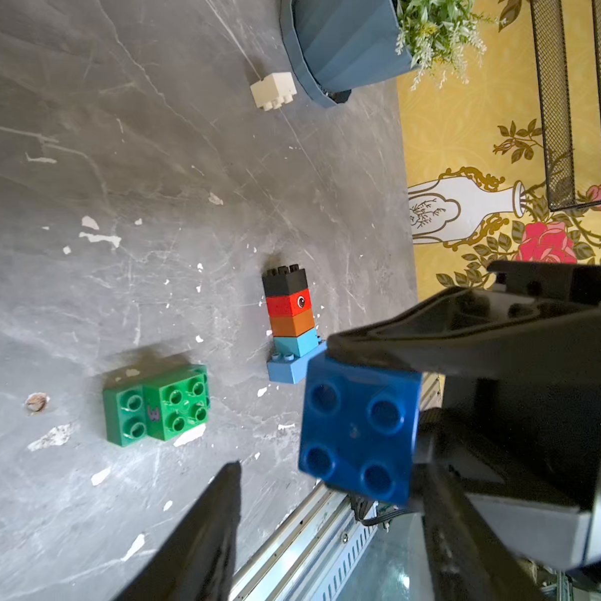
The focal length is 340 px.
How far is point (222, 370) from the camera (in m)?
0.29
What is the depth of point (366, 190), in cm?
53.7
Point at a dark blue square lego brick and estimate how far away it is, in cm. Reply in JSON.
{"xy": [359, 428], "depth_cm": 9.6}
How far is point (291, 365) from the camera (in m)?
0.31
